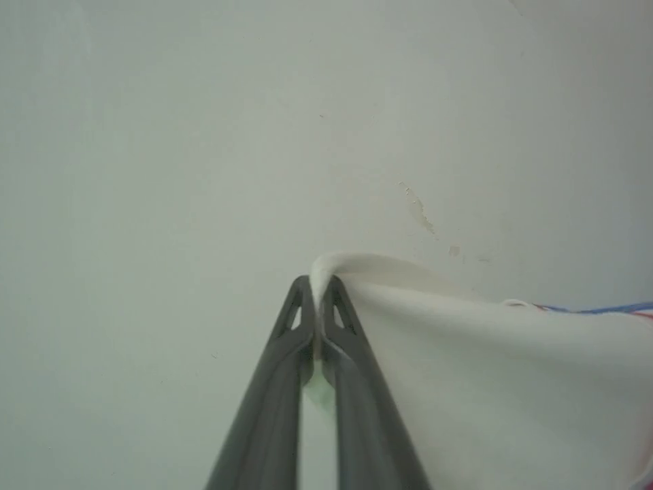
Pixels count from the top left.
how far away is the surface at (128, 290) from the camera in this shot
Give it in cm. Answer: 40.3 cm
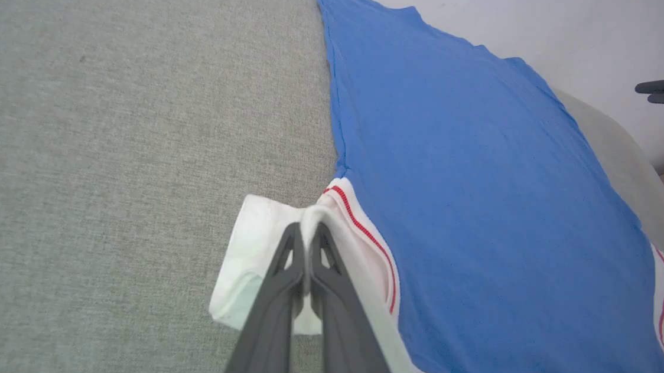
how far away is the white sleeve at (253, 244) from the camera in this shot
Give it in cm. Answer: 13.9 cm
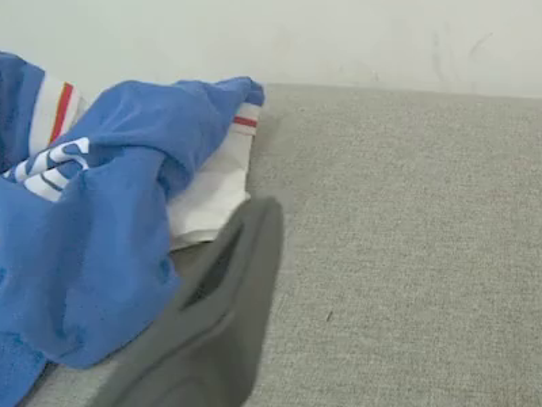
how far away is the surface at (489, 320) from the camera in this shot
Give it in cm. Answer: 26.9 cm
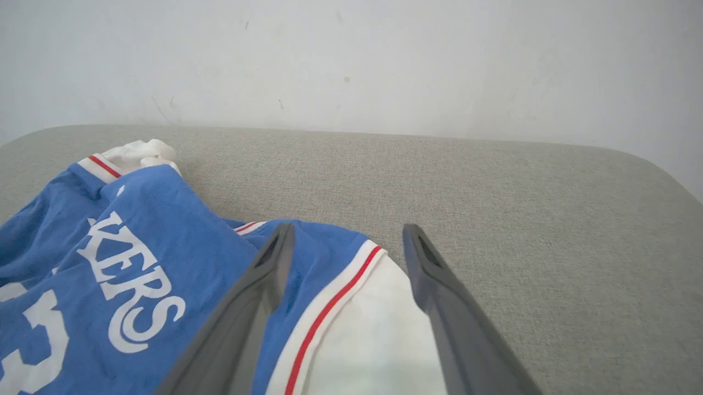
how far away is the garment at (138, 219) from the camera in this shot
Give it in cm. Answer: 19.0 cm
